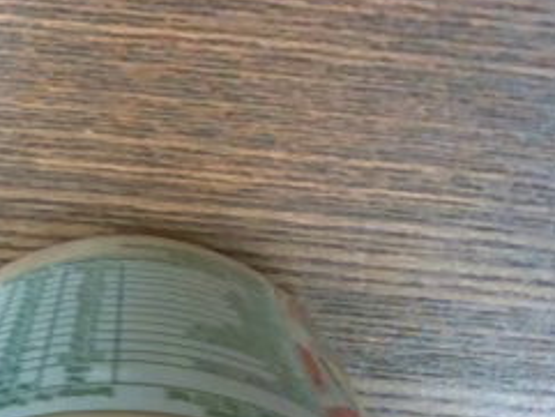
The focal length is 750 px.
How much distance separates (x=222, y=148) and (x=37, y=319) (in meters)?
0.038

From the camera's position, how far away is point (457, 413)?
125 mm

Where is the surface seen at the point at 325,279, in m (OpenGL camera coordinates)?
(0.007, -0.011, -0.115)

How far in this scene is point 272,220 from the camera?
0.363ft

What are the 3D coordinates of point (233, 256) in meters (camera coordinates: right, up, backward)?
(-0.007, -0.007, -0.111)

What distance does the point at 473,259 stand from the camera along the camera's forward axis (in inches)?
4.62

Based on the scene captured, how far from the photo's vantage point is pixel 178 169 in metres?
0.106

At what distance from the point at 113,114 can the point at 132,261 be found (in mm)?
21

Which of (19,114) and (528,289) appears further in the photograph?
(528,289)

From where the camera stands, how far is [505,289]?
120mm

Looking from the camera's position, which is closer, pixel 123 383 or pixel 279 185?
pixel 123 383

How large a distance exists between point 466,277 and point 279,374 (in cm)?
4.8

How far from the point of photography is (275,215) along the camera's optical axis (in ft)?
0.362

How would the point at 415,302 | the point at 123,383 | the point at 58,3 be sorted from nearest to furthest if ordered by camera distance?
the point at 123,383 < the point at 58,3 < the point at 415,302

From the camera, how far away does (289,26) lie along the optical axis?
10.3cm

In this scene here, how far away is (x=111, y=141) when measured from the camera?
0.103 m

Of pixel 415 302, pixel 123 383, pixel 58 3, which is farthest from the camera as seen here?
pixel 415 302

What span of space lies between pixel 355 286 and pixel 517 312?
0.082ft

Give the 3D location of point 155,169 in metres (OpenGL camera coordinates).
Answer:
(-0.017, 0.006, -0.105)

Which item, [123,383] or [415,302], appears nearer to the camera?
[123,383]

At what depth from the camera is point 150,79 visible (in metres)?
0.102
